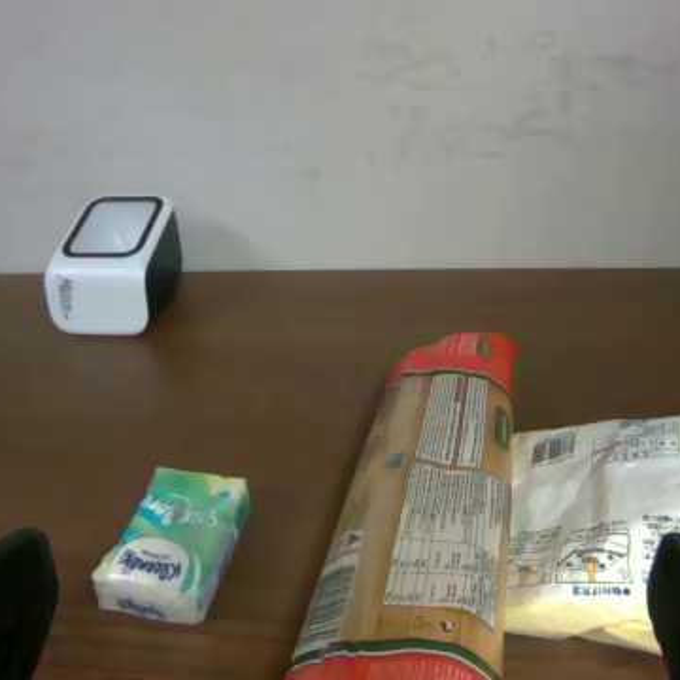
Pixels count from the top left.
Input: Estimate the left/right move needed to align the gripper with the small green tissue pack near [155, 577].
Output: 8.7 cm left
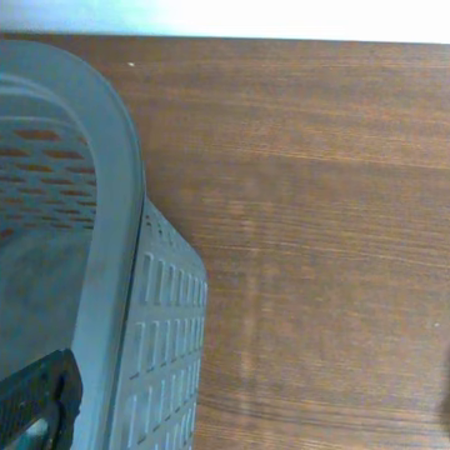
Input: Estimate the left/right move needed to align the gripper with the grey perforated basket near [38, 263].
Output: 26.4 cm left
